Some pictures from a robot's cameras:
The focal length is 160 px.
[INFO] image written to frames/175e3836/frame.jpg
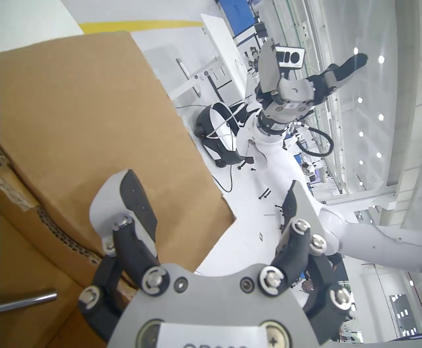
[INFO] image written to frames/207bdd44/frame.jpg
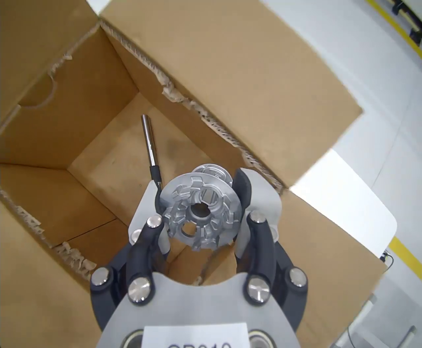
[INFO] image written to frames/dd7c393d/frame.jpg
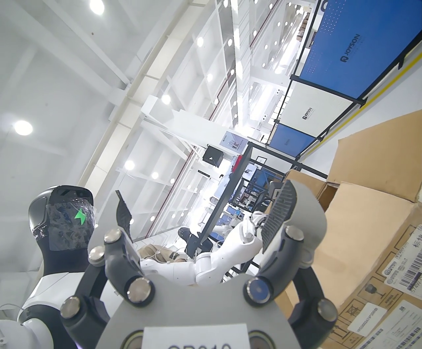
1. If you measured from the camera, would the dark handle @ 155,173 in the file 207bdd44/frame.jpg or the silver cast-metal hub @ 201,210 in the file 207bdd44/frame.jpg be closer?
The silver cast-metal hub.
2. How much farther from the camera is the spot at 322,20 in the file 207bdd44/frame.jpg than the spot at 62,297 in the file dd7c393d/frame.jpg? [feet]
2.5 ft.
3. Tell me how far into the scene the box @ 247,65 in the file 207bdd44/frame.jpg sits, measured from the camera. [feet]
0.6 ft.
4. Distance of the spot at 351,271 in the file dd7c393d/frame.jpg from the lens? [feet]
0.7 ft.
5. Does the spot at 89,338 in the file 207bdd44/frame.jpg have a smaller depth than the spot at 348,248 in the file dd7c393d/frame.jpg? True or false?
True.
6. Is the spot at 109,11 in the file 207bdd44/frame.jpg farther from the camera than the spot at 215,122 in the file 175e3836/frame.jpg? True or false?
False.
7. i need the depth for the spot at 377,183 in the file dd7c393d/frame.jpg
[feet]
0.8 ft.
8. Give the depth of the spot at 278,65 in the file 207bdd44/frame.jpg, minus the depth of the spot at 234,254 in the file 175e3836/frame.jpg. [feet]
-5.6 ft.
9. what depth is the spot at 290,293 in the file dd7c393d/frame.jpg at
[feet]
1.0 ft.
